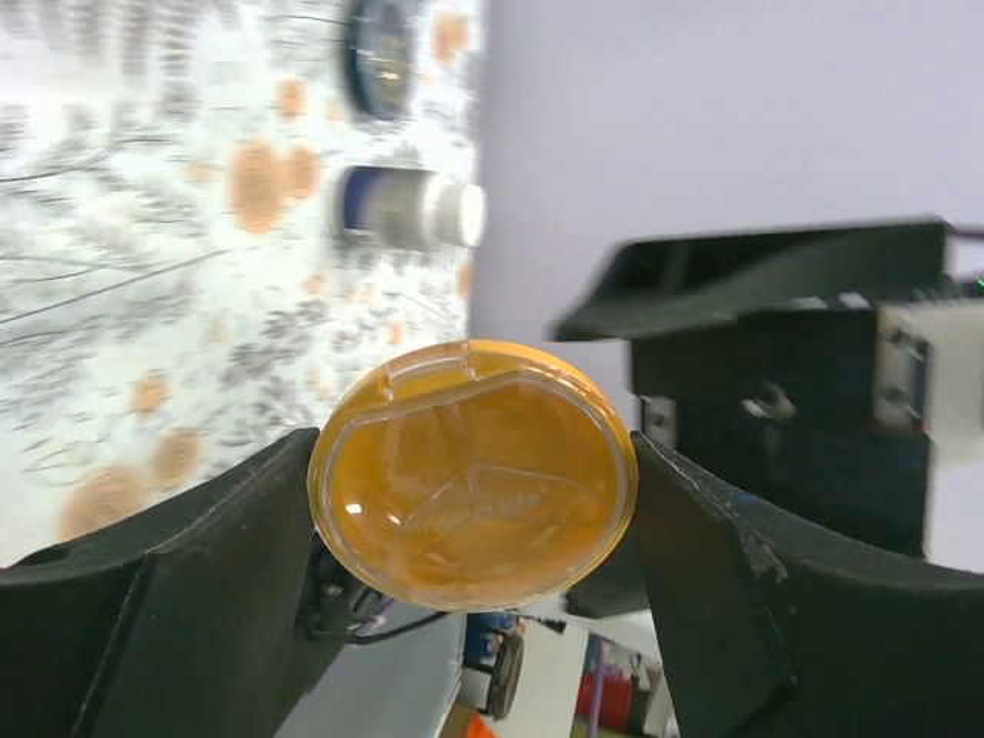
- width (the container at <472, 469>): 2.8 inches.
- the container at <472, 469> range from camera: 5.2 inches.
